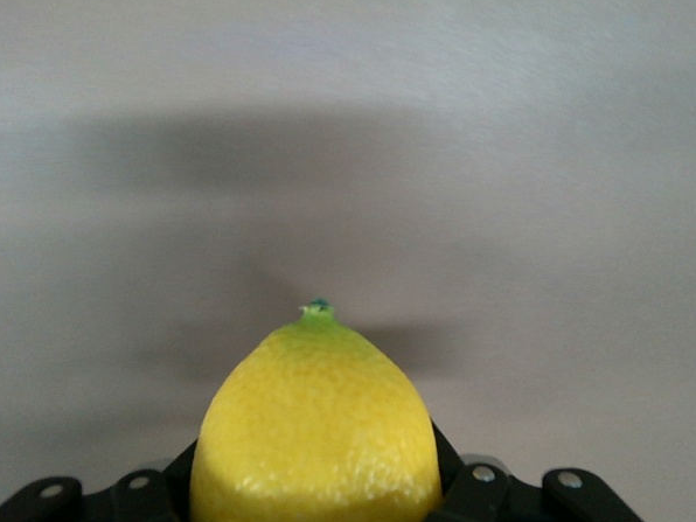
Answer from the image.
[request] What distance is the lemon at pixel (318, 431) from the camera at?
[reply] 3.8in
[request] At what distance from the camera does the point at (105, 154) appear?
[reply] 7.0in
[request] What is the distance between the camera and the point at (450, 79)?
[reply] 6.5in
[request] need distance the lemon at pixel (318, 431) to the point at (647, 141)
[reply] 6.5in
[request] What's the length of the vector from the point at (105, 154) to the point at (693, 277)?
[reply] 9.7in
